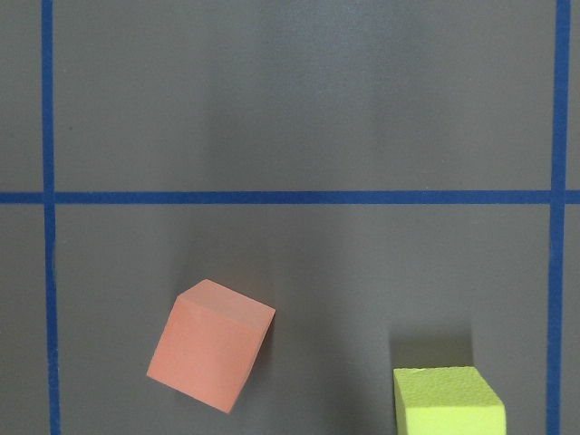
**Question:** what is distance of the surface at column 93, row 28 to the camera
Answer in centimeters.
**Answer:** 33.9

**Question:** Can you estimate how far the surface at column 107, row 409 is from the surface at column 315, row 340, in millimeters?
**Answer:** 188

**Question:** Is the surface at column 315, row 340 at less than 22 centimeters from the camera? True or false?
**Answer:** False

